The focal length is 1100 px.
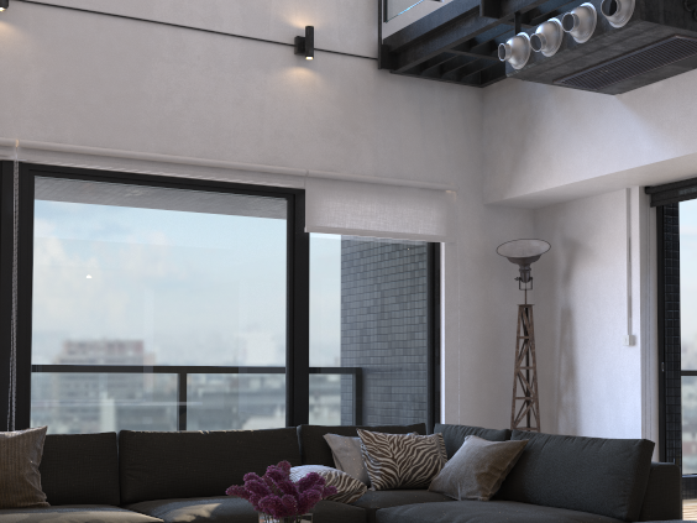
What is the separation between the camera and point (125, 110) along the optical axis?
5939 mm

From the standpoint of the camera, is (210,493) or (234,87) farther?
(234,87)

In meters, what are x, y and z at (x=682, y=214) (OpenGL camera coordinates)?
(13.38, 1.87, -43.71)

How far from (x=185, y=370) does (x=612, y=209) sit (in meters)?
2.65

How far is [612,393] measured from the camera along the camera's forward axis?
6355 mm

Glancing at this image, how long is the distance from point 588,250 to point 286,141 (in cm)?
194

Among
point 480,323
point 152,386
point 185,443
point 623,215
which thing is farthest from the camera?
point 480,323

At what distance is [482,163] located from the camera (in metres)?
6.99

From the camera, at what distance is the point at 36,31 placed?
5760 millimetres

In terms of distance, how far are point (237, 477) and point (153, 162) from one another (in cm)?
177

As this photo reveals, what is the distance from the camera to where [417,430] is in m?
6.04

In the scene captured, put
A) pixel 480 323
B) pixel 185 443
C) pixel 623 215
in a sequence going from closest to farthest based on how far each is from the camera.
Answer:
pixel 185 443
pixel 623 215
pixel 480 323

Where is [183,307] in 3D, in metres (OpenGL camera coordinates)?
(-0.91, -0.25, -6.07)

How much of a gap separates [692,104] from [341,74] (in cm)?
212

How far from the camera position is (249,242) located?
247 inches

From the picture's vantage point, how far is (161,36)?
239 inches

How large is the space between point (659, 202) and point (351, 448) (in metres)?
2.25

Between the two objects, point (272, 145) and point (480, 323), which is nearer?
point (272, 145)

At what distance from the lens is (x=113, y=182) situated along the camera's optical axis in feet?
19.5

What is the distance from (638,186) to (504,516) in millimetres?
2558

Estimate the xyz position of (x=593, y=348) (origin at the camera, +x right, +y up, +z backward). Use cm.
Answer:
(147, -52, -653)

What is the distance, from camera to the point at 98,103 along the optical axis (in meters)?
5.87

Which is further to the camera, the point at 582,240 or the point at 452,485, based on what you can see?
the point at 582,240
